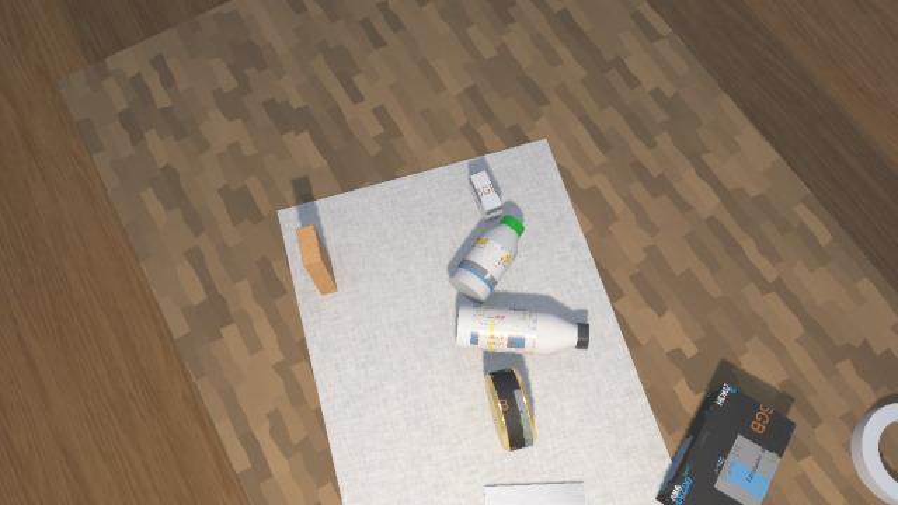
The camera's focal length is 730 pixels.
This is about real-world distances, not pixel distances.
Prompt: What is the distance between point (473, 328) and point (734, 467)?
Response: 303 mm

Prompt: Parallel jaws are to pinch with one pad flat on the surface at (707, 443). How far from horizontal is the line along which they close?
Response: 90°

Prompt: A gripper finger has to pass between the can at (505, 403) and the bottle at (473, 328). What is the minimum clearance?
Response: 23 mm

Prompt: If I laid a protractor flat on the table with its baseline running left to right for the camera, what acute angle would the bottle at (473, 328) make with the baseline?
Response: 5°

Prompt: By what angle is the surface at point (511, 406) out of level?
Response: 5°

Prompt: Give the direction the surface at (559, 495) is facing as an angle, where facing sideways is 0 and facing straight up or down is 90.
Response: 90°

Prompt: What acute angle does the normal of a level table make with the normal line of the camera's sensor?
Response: 21°

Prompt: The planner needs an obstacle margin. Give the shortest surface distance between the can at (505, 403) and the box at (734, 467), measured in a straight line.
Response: 141 mm

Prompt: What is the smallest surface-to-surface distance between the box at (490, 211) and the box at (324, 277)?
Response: 193 mm

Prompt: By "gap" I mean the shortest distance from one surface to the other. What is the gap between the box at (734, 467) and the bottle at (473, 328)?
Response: 139 mm

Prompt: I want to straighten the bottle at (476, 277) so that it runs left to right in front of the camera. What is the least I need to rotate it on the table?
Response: 55°

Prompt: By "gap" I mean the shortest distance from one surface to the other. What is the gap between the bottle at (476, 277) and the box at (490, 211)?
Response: 10 mm

